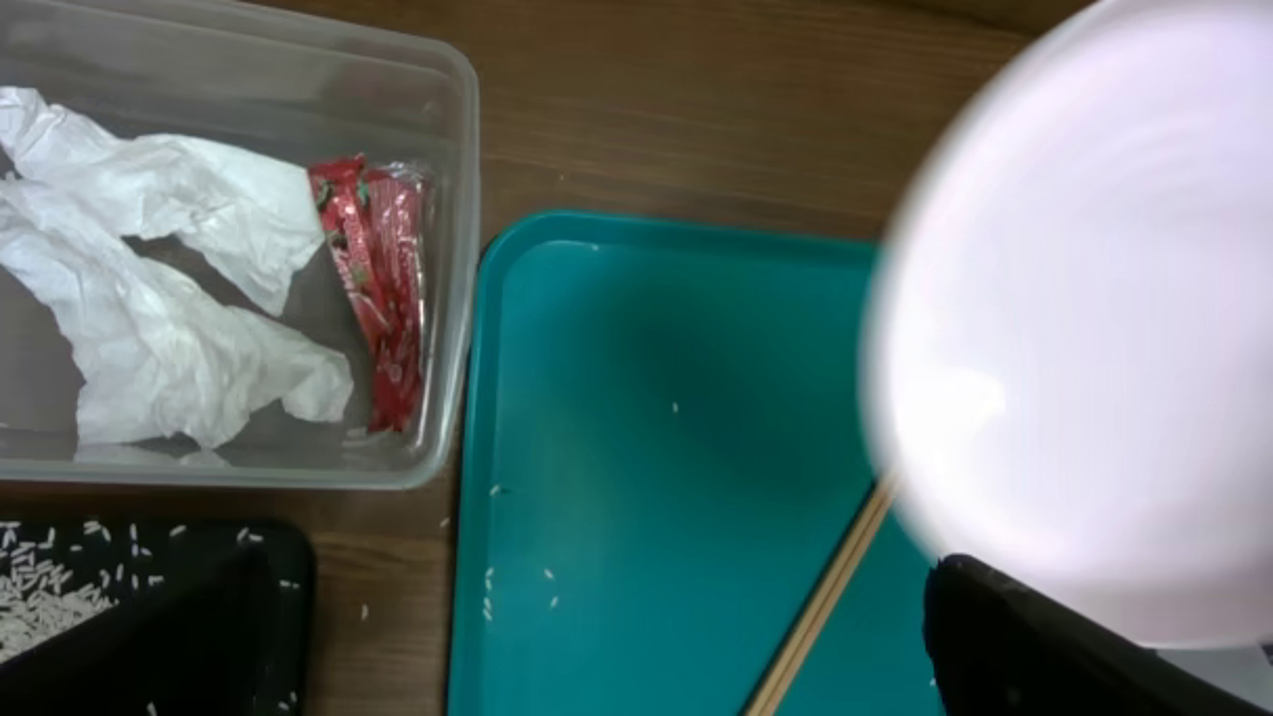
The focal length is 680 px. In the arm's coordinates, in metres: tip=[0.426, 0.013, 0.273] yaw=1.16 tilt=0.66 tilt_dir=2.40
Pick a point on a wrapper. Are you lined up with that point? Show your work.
Wrapper: at (375, 277)
Where the gripper would land, going straight down: (474, 487)
Error right in the image ≈ -0.054 m
Error up in the image ≈ 0.103 m
Image right, in the arm's axes = (cos(yaw), sin(yaw)) = (cos(1.16), sin(1.16)) = (0.399, 0.917)
Image up, in the arm's axes = (-sin(yaw), cos(yaw)) = (-0.917, 0.399)
Move = error right · image right + error up · image up = -0.054 · (0.399, 0.917) + 0.103 · (-0.917, 0.399) = (-0.116, -0.008) m
Target = tip + move = (0.426, 0.013) + (-0.116, -0.008) = (0.310, 0.005) m
Length of the move = √((-0.116)² + (-0.008)²) = 0.116 m
Lined up (within 0.02 m)? 0.116 ≥ 0.02, so no
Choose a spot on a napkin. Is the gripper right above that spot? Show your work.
Napkin: at (145, 277)
Where the gripper would land, going straight down: (474, 487)
Error right in the image ≈ -0.154 m
Error up in the image ≈ 0.095 m
Image right, in the arm's axes = (cos(yaw), sin(yaw)) = (cos(1.16), sin(1.16)) = (0.399, 0.917)
Image up, in the arm's axes = (-sin(yaw), cos(yaw)) = (-0.917, 0.399)
Move = error right · image right + error up · image up = -0.154 · (0.399, 0.917) + 0.095 · (-0.917, 0.399) = (-0.149, -0.103) m
Target = tip + move = (0.426, 0.013) + (-0.149, -0.103) = (0.277, -0.090) m
Length of the move = √((-0.149)² + (-0.103)²) = 0.181 m
Lined up (within 0.02 m)? 0.181 ≥ 0.02, so no
